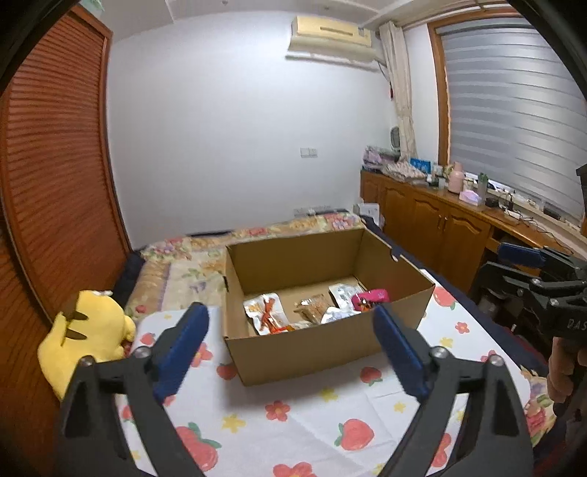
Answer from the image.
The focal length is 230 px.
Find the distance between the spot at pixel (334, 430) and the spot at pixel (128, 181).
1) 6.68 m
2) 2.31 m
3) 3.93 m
2

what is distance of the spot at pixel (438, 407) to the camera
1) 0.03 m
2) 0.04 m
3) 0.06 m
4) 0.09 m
2

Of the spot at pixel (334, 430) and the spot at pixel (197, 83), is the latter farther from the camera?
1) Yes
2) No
1

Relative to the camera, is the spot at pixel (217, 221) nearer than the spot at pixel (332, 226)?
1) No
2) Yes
1

